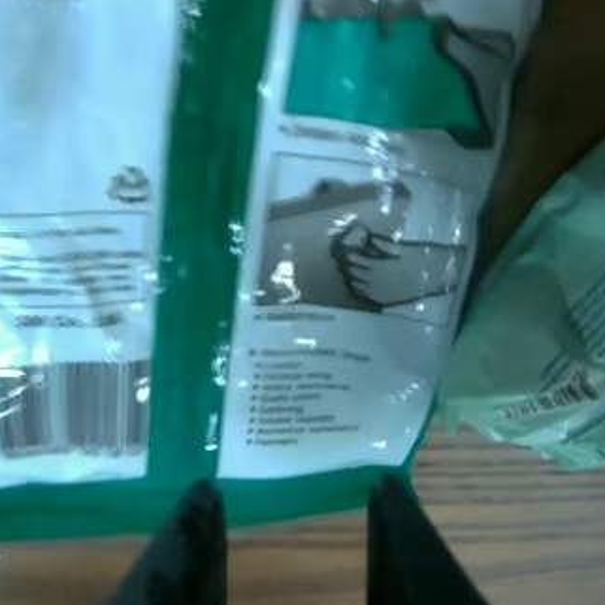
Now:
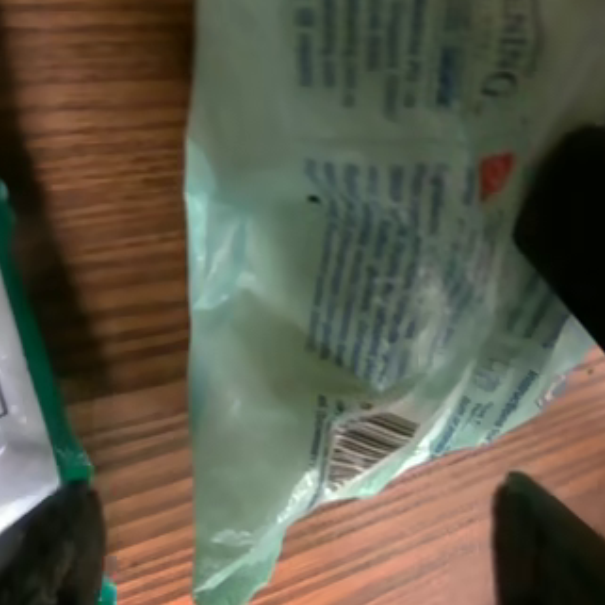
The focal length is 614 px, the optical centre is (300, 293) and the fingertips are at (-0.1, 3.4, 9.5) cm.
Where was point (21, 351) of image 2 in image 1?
[464, 294]
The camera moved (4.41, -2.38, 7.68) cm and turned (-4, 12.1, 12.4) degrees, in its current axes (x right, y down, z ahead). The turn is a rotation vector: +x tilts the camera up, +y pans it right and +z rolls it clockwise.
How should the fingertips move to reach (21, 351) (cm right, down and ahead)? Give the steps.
In image 1: (464, 294)
Lens distortion: small
Without the rotation = (464, 294) rotated by (4, -12.1, -12.4) degrees = (324, 231)
Disparity in x = 324 - 21 = 303 px
Pixels from centre = 324 - 300 = 24 px
Depth = (focal length * move right - pixels from centre * move ahead) / disparity = (614 * 4.41 - 24 * 7.68) / 303 = (2707.74 - 184.32) / 303 = 2523.42 / 303 = 8.3 cm
Right of the camera = (x - centre x) * depth / focal length = (21 - 300) * 8.3 / 614 = -3.8 cm
Down from the camera = (y - centre y) * depth / focal length = (351 - 293) * 8.3 / 614 = 0.8 cm
Offset = (right, down, depth) - fingertips = (-3.8, 0.8, 8.3) - (-0.1, 3.4, 9.5) = (-3.7, -2.6, -1.2) cm
Is that point where the fingertips would close? no
